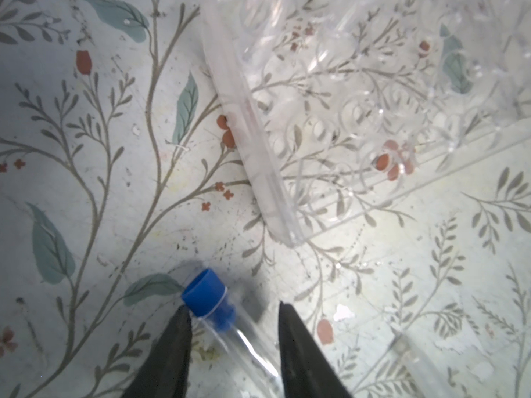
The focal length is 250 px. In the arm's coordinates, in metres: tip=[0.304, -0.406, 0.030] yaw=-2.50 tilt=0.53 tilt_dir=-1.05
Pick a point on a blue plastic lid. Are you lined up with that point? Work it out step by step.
Blue plastic lid: at (203, 296)
Spot straight below the gripper: (230, 310)
Gap right in the picture: about -0.011 m
Gap up in the picture: about 0.008 m
Picture right, in the arm's axes = (cos(yaw), sin(yaw)) = (cos(-2.50), sin(-2.50)) = (-0.801, -0.598)
Picture up, in the arm's axes = (-sin(yaw), cos(yaw)) = (0.598, -0.801)
Move = gap right * picture right + gap up * picture up = -0.011 * (-0.801, -0.598) + 0.008 * (0.598, -0.801) = (0.014, 0.000) m
New position = tip + move = (0.304, -0.406) + (0.014, 0.000) = (0.318, -0.406) m
Distance to move = sqrt(0.014^2 + 0.000^2) = 0.014 m
Lined up (within 0.02 m)? 0.014 < 0.02, so yes
